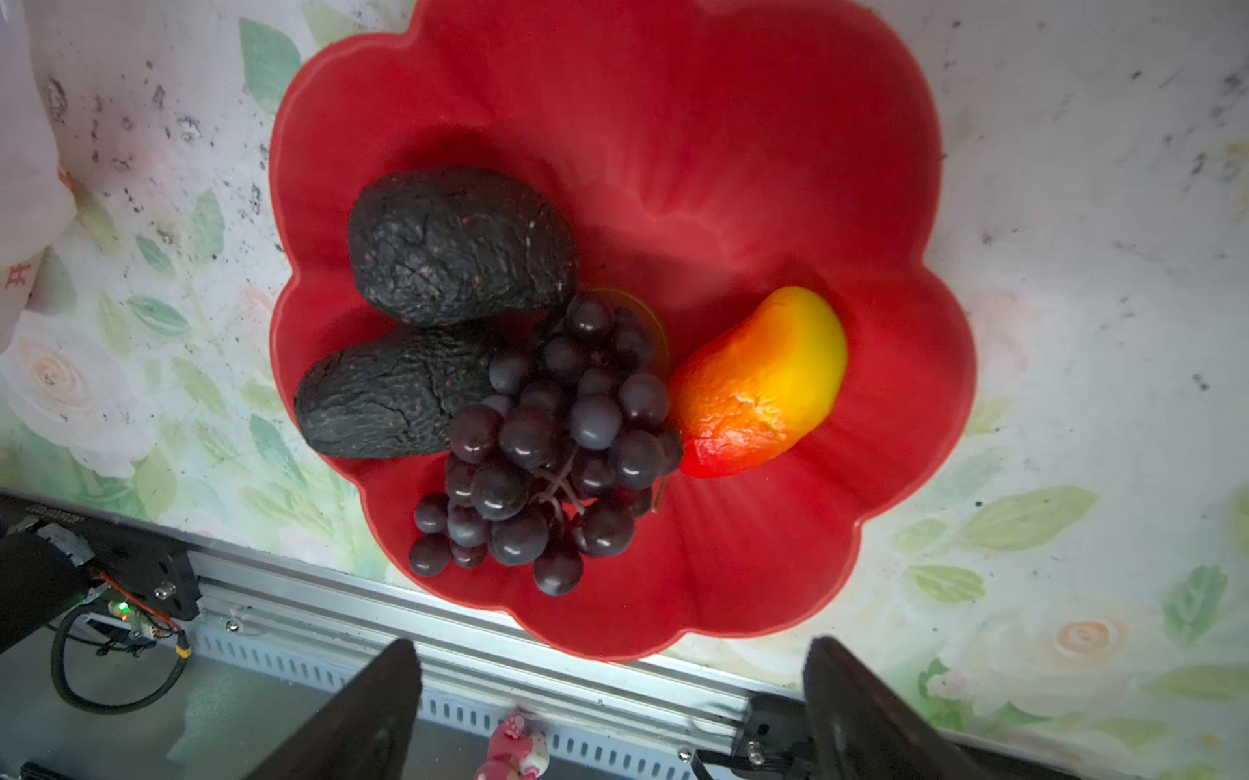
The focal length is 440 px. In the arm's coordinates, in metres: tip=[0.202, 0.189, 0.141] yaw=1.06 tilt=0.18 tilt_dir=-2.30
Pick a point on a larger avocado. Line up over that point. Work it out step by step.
Larger avocado: at (457, 239)
Going straight down, the gripper lands at: (664, 404)
Error right in the picture ≈ -0.065 m
Error up in the picture ≈ 0.073 m
Picture right, in the arm's axes = (cos(yaw), sin(yaw)) = (cos(1.06), sin(1.06)) = (0.489, 0.872)
Picture up, in the arm's axes = (-sin(yaw), cos(yaw)) = (-0.872, 0.489)
Move = error right * picture right + error up * picture up = -0.065 * (0.489, 0.872) + 0.073 * (-0.872, 0.489) = (-0.095, -0.021) m
Target = tip + move = (0.202, 0.189) + (-0.095, -0.021) = (0.107, 0.168) m
Length of the move = sqrt((-0.095)^2 + (-0.021)^2) = 0.097 m
Lined up to begin with (within 0.02 m)? 0.097 >= 0.02, so no
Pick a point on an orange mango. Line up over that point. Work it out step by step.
Orange mango: at (752, 391)
Going straight down, the gripper lands at: (664, 404)
Error right in the picture ≈ 0.033 m
Error up in the picture ≈ 0.027 m
Picture right, in the arm's axes = (cos(yaw), sin(yaw)) = (cos(1.06), sin(1.06)) = (0.489, 0.872)
Picture up, in the arm's axes = (-sin(yaw), cos(yaw)) = (-0.872, 0.489)
Move = error right * picture right + error up * picture up = 0.033 * (0.489, 0.872) + 0.027 * (-0.872, 0.489) = (-0.007, 0.042) m
Target = tip + move = (0.202, 0.189) + (-0.007, 0.042) = (0.195, 0.231) m
Length of the move = sqrt((-0.007)^2 + 0.042^2) = 0.043 m
Lined up to begin with (within 0.02 m)? 0.043 >= 0.02, so no
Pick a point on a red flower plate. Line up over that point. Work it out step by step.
Red flower plate: at (726, 136)
Going straight down, the gripper lands at: (664, 404)
Error right in the picture ≈ 0.018 m
Error up in the picture ≈ 0.102 m
Picture right, in the arm's axes = (cos(yaw), sin(yaw)) = (cos(1.06), sin(1.06)) = (0.489, 0.872)
Picture up, in the arm's axes = (-sin(yaw), cos(yaw)) = (-0.872, 0.489)
Move = error right * picture right + error up * picture up = 0.018 * (0.489, 0.872) + 0.102 * (-0.872, 0.489) = (-0.080, 0.066) m
Target = tip + move = (0.202, 0.189) + (-0.080, 0.066) = (0.122, 0.255) m
Length of the move = sqrt((-0.080)^2 + 0.066^2) = 0.104 m
Lined up to begin with (within 0.02 m)? 0.104 >= 0.02, so no
